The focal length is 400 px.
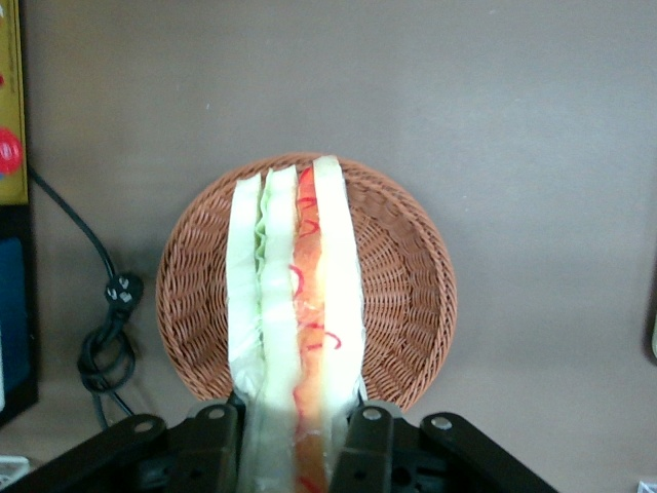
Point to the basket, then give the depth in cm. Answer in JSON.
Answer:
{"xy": [407, 299], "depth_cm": 42.5}

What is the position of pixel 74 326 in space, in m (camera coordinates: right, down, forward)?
(-0.292, 0.084, 0.450)

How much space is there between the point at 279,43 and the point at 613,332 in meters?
0.48

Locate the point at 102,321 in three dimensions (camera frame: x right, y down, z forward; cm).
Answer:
(-26.0, 7.9, 44.8)

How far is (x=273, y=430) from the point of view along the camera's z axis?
117mm

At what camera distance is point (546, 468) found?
0.47m

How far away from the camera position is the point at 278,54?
401mm

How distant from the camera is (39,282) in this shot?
44.2 cm

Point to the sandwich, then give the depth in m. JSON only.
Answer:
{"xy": [297, 307], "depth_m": 0.135}

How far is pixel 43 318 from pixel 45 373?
0.07 m

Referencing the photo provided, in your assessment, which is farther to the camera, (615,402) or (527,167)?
(615,402)

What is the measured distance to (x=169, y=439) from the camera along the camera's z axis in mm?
112

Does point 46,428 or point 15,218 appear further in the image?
point 46,428

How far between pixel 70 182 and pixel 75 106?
7.9 centimetres

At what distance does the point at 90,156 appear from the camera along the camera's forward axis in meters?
0.42

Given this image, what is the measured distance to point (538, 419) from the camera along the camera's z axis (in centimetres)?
46.0

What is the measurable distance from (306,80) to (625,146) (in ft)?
1.11

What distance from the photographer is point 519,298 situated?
1.437ft

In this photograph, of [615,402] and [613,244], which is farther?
[615,402]
